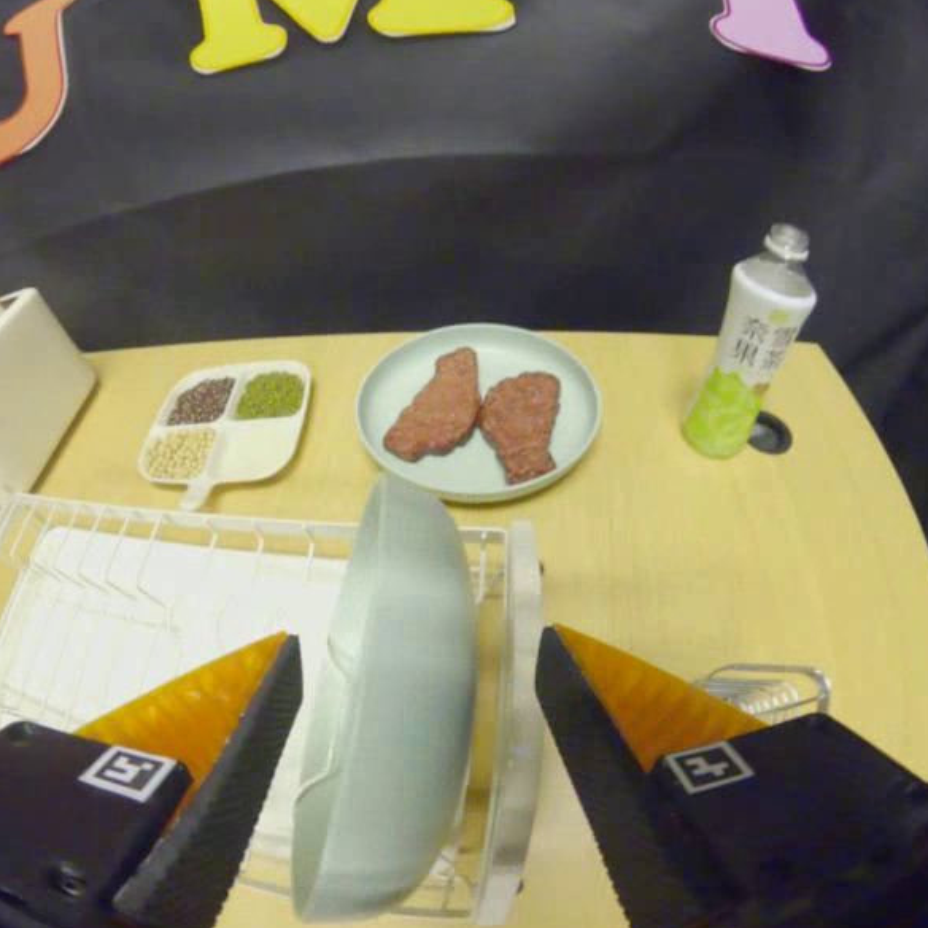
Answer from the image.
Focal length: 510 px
Measured side to side, is the plate near (463,474) larger than 4 inches?
A. Yes B. No
=> A
camera to the white dish rack near (118,593) distance pls
A. 17.5 inches B. 6.3 inches C. 12.5 inches D. 8.9 inches
=> C
How much distance separates the camera from the plate near (463,474)?
A. 15.3 inches B. 7.6 inches
=> A
